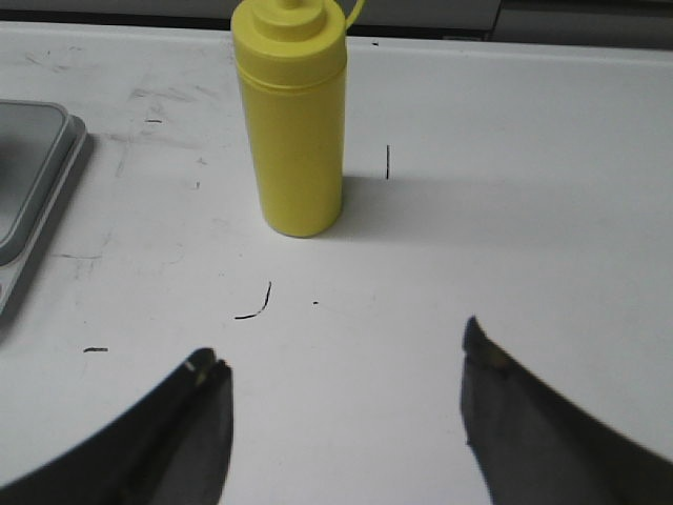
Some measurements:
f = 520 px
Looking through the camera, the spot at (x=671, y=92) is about 48.3 cm away.
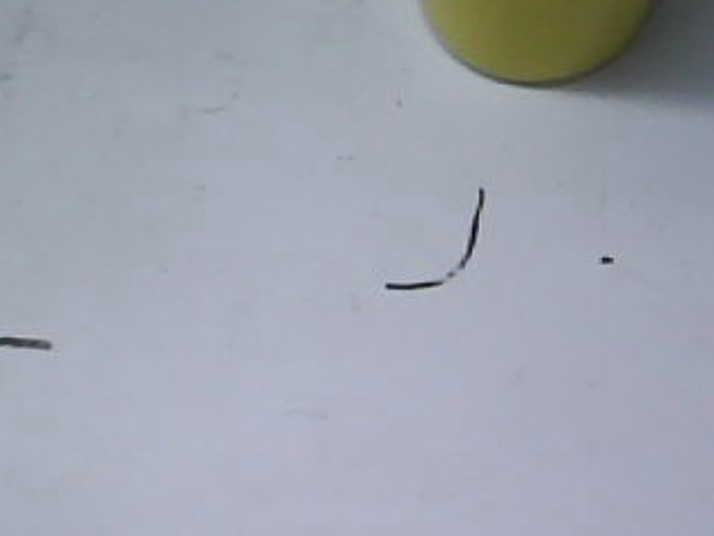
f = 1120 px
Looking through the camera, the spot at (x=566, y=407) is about 26.7 cm away.
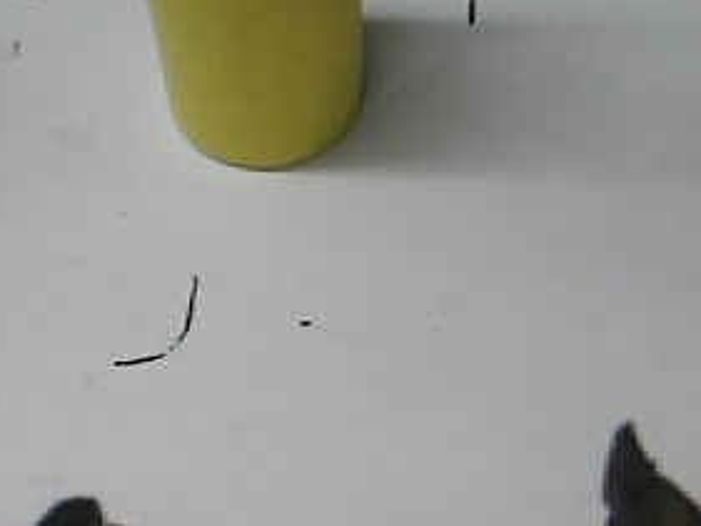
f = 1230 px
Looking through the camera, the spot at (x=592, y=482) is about 33.2 cm away.
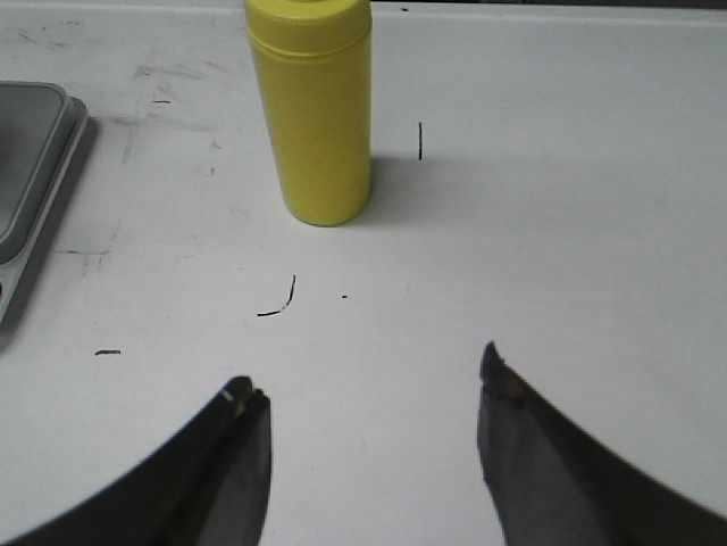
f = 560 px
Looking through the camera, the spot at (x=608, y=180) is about 40.2 cm away.
